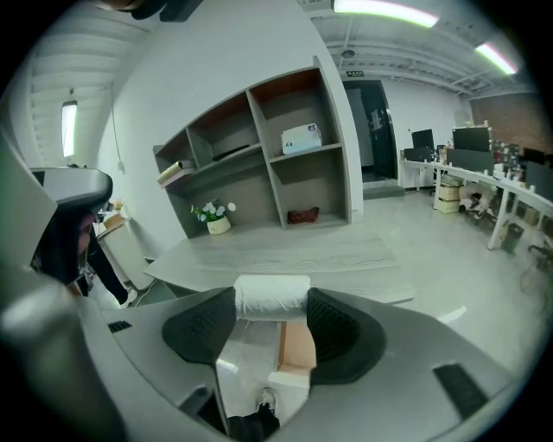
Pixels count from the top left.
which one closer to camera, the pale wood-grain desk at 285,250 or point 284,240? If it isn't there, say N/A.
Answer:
the pale wood-grain desk at 285,250
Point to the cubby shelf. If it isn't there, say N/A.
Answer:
259,154
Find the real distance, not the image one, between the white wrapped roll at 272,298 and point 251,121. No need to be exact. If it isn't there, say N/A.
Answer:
61 cm
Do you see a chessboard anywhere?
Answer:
no
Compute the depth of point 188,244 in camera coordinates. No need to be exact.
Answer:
63 cm
